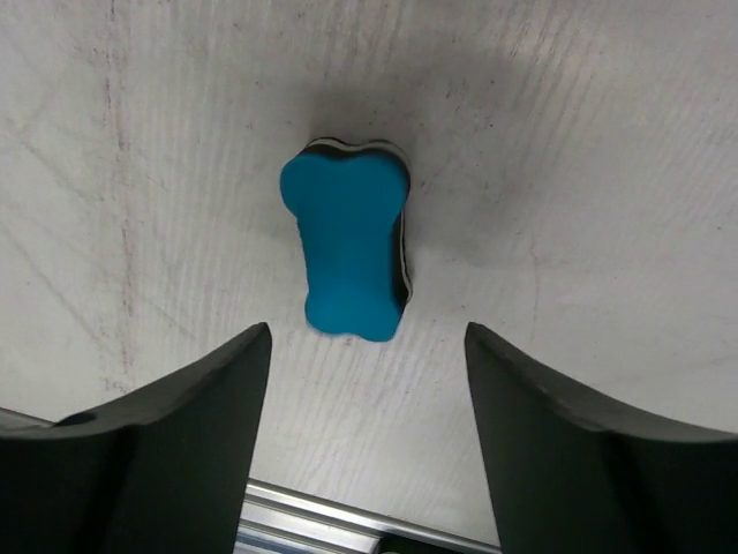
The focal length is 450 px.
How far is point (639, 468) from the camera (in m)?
0.056
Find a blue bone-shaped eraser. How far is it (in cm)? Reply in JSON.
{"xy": [346, 249], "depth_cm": 15.8}
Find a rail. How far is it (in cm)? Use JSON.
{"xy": [346, 519], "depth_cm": 27.7}
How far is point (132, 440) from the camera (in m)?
0.066
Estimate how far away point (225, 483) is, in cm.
10.8
